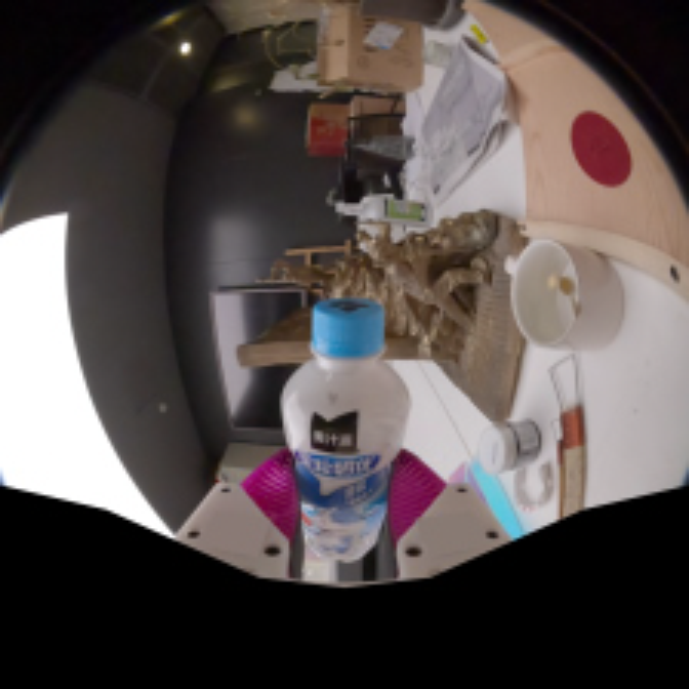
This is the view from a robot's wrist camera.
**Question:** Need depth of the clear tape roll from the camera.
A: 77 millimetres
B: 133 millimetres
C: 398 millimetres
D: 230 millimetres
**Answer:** D

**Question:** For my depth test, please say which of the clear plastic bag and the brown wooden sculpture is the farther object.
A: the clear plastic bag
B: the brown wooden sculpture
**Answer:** A

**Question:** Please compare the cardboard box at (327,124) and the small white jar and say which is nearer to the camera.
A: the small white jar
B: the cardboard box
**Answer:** A

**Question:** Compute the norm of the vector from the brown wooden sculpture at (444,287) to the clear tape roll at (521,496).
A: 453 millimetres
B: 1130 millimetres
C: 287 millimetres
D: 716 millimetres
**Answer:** C

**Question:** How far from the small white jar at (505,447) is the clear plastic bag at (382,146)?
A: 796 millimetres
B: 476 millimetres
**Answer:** A

